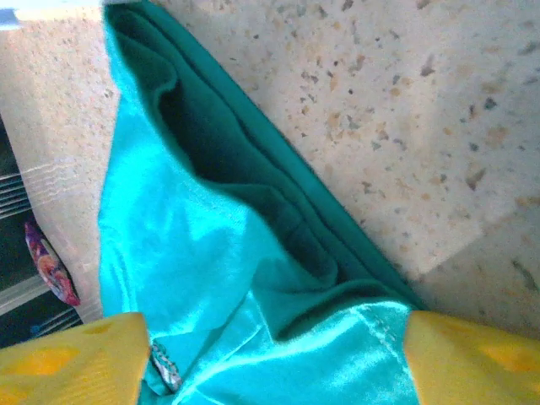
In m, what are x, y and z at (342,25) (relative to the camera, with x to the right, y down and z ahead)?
(0.017, -0.042, 0.077)

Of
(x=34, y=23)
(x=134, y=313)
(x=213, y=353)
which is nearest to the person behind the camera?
(x=134, y=313)

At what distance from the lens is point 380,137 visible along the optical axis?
3.21 inches

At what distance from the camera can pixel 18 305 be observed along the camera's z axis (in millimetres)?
837

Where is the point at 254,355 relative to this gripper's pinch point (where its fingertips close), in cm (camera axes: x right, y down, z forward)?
(-0.9, 3.5, 6.1)

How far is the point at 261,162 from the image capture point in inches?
4.30

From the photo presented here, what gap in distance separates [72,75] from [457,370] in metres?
0.24

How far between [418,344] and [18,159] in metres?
0.58

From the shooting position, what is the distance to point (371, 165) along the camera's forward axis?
8.7cm

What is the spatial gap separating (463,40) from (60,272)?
0.70 m

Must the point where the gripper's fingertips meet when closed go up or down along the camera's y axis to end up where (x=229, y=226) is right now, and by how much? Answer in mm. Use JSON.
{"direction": "up", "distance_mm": 27}

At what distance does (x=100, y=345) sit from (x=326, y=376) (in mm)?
95

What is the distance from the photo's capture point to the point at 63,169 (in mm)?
322

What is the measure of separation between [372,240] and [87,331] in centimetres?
7.8

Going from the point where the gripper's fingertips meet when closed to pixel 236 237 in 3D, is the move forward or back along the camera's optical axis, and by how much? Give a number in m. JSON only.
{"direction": "forward", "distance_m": 0.032}

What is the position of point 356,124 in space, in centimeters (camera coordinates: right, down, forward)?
(2.2, -2.1, 8.5)

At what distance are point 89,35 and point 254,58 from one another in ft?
0.39

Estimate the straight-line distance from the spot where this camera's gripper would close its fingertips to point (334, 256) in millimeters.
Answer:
28

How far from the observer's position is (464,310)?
0.09m

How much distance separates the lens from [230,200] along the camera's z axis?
10.5 centimetres

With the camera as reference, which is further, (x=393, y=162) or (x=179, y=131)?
(x=179, y=131)

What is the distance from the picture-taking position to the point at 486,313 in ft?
0.27

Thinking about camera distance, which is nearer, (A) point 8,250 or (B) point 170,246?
(B) point 170,246

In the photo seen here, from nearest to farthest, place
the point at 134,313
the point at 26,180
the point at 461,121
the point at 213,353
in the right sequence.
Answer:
the point at 461,121
the point at 134,313
the point at 213,353
the point at 26,180

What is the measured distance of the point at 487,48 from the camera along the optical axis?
60 mm

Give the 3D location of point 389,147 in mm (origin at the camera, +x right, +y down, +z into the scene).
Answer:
(29, -14, 81)

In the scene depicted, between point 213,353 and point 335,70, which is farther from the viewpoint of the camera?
point 213,353
